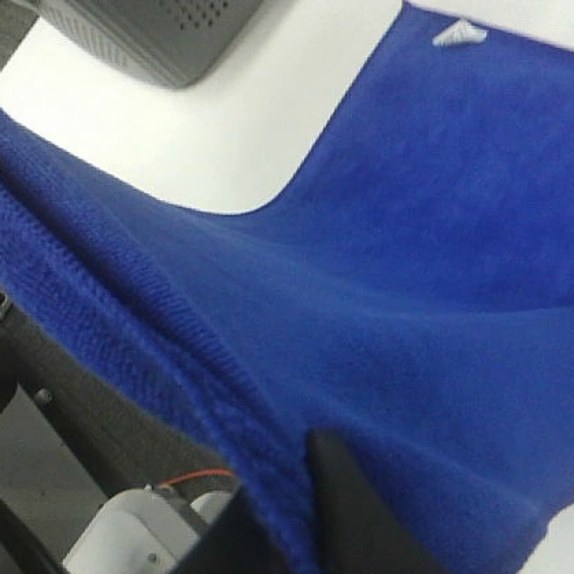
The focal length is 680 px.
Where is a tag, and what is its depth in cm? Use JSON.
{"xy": [459, 36], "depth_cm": 51.7}
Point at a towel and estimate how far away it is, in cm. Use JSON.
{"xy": [476, 273], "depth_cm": 45.6}
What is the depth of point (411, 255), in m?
0.479
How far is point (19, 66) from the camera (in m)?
0.750
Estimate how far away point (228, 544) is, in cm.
8.2
